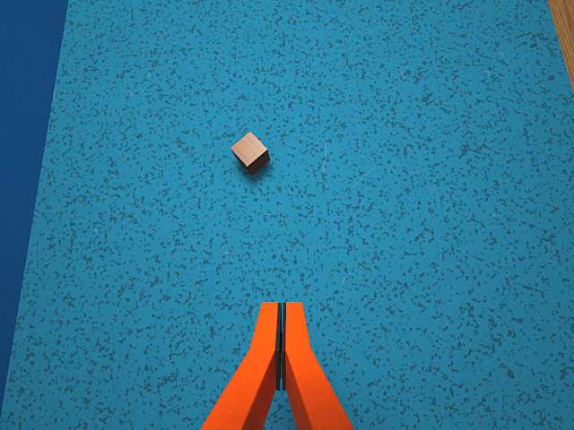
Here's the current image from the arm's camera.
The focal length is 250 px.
(1) Depth to the spot at pixel 337,108, please. Use centimetres.
Solution: 26.3 cm.
(2) Check whether the distance from the camera to the cube located at 250,153 is below 40 cm.
Solution: Yes.
(3) Distance from camera to the spot at pixel 144,15: does it exceed 23 cm?
Solution: Yes.
(4) In this picture, how far from the camera is the spot at pixel 308,172, in centimetres?
Solution: 25.1 cm.
(5) What's the straight distance from the spot at pixel 144,15 over to the cube located at 250,153, in centimetres?
Solution: 23.1 cm.
(6) What's the camera's distance to the spot at pixel 430,176, in centimetres?
Solution: 24.5 cm.
